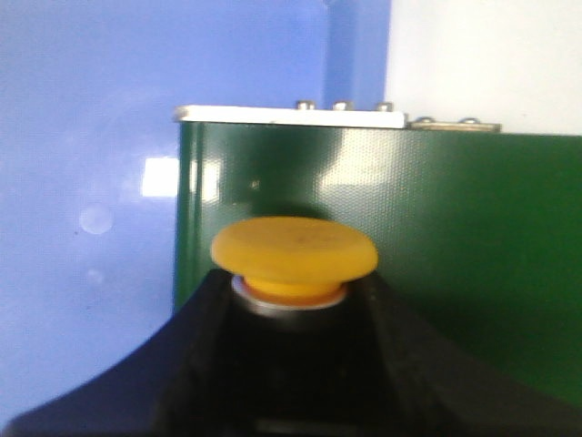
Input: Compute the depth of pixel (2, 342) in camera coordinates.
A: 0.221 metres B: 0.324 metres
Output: A
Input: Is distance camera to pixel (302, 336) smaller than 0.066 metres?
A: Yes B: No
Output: B
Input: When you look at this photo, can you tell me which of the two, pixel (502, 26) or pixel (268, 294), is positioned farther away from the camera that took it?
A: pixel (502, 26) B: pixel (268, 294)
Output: A
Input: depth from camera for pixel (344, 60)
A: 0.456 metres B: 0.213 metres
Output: B
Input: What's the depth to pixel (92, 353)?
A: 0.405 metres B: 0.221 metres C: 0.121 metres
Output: B
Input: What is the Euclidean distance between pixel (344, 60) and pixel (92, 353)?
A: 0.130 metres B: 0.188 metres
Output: B
